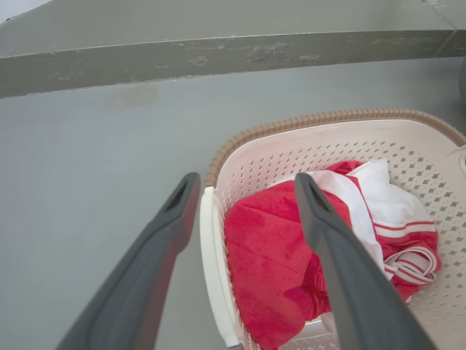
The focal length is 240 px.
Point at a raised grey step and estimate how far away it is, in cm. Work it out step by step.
Pixel: (220, 54)
Endpoints: (202, 39), (205, 75)
Apparent span = √((205 − 202)² + (75 − 39)²) = 36 px
Actual span ≈ 6.8 cm
Depth = focal length × actual span ÷ apparent span = 240 × 6.8 ÷ 36 = 45.3 cm
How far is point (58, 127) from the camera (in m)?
0.39
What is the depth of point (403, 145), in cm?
29.1
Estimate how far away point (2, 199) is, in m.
0.33
